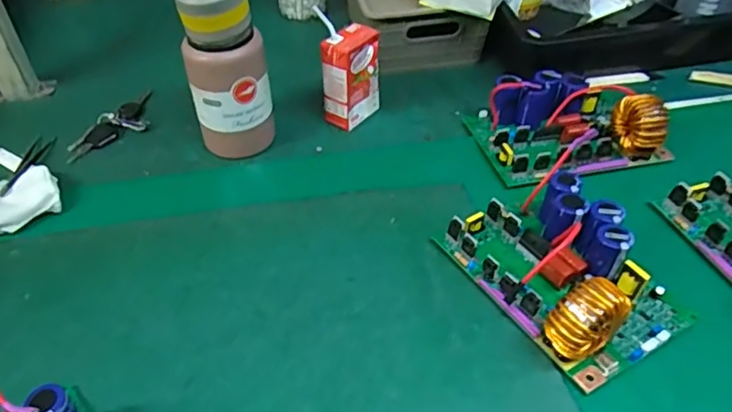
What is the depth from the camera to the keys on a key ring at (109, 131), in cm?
73.1
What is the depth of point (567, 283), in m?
0.471
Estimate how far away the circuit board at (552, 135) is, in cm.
64.6
